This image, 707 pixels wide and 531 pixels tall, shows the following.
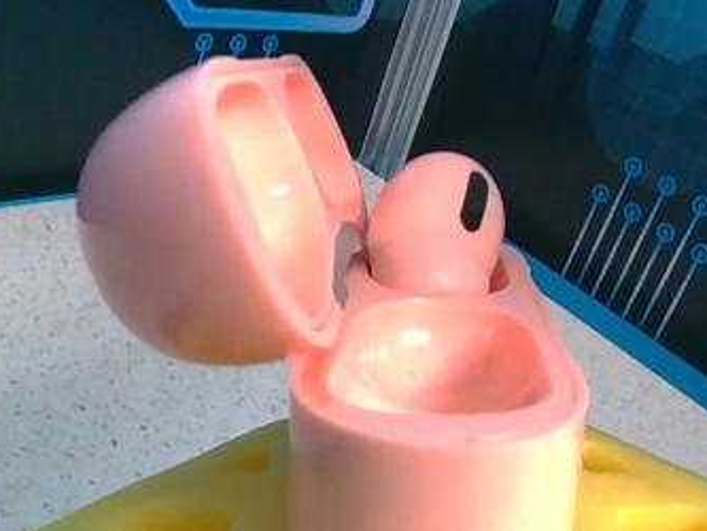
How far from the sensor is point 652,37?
709 millimetres

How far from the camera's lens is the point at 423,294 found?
0.076m

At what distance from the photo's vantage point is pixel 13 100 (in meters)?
0.630

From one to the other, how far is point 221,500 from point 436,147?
2.817 feet

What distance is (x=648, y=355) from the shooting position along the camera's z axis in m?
0.740

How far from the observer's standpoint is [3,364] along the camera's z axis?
0.507 meters

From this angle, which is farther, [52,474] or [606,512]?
[52,474]

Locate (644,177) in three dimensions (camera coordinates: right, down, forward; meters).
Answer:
(0.269, -0.081, 0.743)

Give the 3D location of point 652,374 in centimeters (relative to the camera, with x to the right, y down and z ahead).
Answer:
(25.3, 9.2, 69.6)

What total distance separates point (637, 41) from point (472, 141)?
214 mm

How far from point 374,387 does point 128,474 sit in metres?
0.432

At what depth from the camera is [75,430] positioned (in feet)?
1.576

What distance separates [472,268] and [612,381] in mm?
632

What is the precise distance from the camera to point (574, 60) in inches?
30.25

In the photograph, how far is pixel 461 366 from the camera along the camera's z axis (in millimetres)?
68

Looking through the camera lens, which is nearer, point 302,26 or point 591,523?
point 591,523

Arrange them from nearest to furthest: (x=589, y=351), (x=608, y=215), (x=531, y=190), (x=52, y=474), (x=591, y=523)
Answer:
(x=591, y=523) < (x=52, y=474) < (x=589, y=351) < (x=608, y=215) < (x=531, y=190)

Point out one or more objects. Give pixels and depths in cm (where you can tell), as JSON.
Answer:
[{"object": "lid", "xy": [192, 213]}, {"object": "salmon charging case", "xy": [425, 491], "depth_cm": 5.1}, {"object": "empty socket", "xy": [425, 364], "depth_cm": 6.8}]
